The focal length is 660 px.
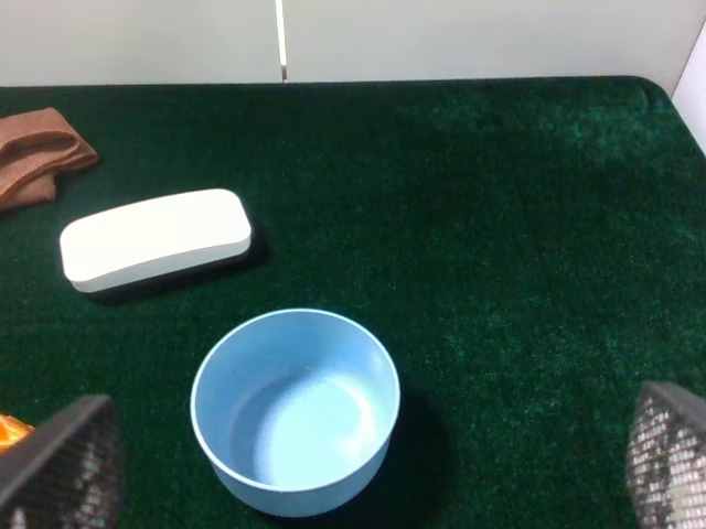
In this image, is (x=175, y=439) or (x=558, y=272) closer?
(x=175, y=439)

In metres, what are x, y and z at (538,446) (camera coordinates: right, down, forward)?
(0.114, 0.108, 0.405)

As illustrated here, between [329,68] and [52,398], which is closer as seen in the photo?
[52,398]

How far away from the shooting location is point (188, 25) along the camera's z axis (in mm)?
632

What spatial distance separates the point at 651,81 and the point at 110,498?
71.6 cm

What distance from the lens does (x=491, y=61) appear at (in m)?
0.669

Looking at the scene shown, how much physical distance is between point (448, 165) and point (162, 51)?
30.0cm

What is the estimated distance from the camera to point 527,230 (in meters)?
0.533

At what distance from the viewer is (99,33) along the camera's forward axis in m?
0.635

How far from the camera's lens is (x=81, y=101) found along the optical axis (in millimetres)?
654

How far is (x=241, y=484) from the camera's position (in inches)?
13.31

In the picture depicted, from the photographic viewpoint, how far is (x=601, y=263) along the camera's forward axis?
508 millimetres

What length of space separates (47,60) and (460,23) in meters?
0.400

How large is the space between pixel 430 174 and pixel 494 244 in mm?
95

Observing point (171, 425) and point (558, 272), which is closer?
point (171, 425)

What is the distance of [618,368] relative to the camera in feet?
1.455

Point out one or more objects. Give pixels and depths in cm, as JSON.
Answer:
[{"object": "case", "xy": [156, 238], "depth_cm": 48.2}]

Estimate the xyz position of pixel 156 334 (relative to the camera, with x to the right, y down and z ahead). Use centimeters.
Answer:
(-13.5, 4.6, 46.3)
